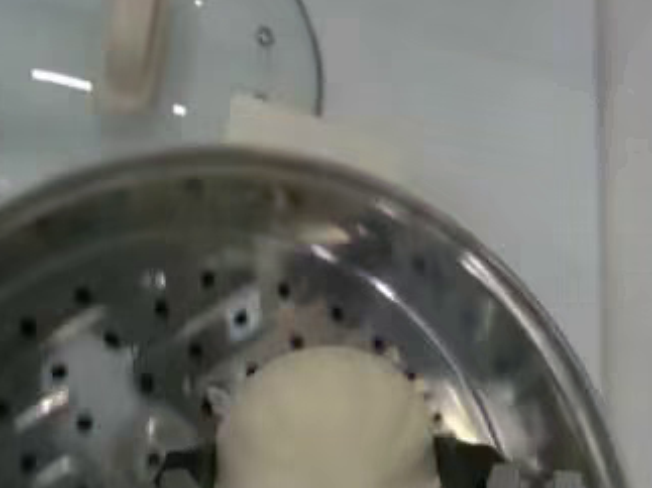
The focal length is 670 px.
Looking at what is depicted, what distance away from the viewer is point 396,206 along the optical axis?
264 millimetres

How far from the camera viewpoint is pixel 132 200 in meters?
0.25

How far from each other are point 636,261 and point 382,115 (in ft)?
0.78

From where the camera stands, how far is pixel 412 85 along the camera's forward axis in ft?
1.83

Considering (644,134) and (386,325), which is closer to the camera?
(386,325)

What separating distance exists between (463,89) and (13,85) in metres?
0.35

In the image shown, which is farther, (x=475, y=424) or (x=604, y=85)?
(x=604, y=85)

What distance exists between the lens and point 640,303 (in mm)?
537

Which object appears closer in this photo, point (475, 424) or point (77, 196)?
point (77, 196)

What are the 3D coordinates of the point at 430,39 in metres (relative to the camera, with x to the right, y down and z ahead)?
(0.087, -0.171, 0.579)

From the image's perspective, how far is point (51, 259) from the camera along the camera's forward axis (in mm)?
254

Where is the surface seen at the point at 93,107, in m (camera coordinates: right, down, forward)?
(-0.161, -0.093, 0.461)

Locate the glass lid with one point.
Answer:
[110,43]

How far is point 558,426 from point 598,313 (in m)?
0.31

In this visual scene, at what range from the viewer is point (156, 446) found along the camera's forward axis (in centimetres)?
27.2

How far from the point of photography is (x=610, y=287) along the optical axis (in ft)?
1.85

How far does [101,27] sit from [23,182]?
131mm

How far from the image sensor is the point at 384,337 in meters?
0.30
